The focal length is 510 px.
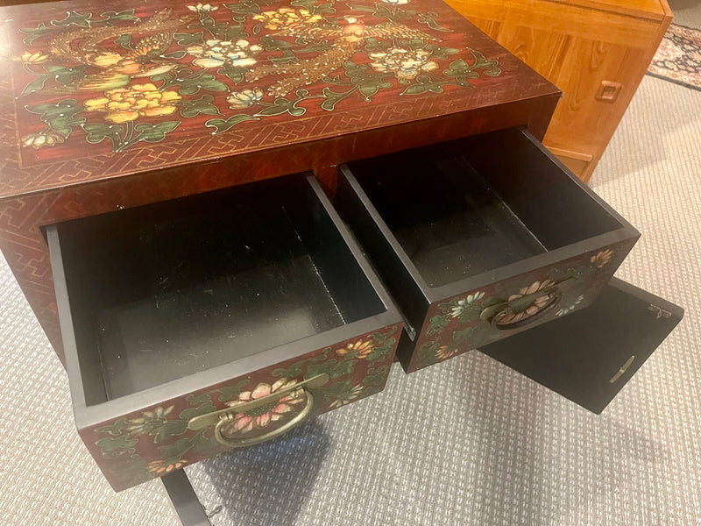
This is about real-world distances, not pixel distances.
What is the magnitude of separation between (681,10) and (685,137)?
1228 mm

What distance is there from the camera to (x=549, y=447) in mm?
993

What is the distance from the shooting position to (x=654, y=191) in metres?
1.56

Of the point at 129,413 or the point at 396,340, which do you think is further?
the point at 396,340

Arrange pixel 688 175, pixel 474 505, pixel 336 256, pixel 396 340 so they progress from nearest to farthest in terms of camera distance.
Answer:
1. pixel 396 340
2. pixel 336 256
3. pixel 474 505
4. pixel 688 175

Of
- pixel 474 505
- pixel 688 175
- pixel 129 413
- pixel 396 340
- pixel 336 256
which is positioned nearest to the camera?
pixel 129 413

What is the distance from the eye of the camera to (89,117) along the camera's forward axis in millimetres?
646

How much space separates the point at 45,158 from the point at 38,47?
0.27m

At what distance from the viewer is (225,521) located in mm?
853

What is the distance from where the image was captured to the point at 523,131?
0.81 m

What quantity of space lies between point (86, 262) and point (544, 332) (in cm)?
83

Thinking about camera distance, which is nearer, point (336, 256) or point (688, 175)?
point (336, 256)

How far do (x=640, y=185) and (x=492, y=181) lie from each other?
3.00 ft

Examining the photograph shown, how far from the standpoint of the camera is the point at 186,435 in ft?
1.68

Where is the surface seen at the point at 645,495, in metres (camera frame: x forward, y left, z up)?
(0.94, -0.54, -0.43)

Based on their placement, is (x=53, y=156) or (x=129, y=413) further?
(x=53, y=156)

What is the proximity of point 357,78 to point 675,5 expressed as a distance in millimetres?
2654

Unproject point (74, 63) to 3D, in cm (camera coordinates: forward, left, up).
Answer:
(72, 39, 28)

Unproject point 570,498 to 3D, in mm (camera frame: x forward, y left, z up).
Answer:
(926, -397, -425)

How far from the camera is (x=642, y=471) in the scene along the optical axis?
3.20ft

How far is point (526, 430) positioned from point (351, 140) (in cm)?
69

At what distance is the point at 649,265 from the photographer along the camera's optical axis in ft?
4.45

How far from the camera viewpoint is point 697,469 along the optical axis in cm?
98
